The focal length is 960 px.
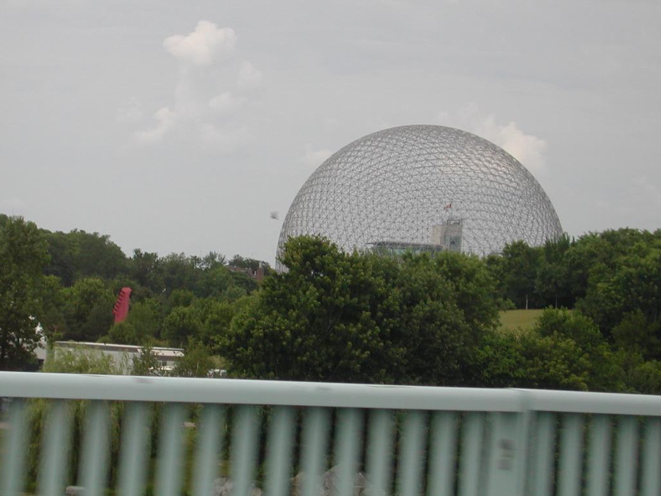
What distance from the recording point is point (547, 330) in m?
35.3

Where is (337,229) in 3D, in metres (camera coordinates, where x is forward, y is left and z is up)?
(68.30, -0.53, 1.29)

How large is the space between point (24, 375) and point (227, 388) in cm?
59

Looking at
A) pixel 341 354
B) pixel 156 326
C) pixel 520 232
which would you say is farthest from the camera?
pixel 520 232

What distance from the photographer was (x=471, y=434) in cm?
315

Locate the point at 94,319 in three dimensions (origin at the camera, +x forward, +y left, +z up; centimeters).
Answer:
(6206, 1516, -457)

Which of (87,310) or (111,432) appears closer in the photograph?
(111,432)

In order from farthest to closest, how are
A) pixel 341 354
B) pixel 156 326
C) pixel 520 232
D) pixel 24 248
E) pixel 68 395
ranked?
pixel 520 232
pixel 156 326
pixel 24 248
pixel 341 354
pixel 68 395

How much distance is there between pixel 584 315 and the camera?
1673 inches

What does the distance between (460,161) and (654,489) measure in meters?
63.7

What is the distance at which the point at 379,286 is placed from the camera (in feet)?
99.4

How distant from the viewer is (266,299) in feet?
99.9

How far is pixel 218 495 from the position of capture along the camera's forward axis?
120 inches

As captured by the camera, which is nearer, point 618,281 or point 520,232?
point 618,281

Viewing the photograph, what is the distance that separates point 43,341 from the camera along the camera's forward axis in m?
46.7

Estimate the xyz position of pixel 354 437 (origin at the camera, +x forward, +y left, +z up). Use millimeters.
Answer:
(3096, -78, -610)

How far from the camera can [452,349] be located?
101 ft

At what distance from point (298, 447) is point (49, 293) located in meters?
44.8

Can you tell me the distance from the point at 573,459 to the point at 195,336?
44.4 metres

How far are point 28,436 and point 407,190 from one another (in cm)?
6307

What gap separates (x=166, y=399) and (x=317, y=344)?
26.3m

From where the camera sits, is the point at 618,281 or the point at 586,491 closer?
the point at 586,491

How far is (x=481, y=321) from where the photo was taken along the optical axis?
35.3 metres
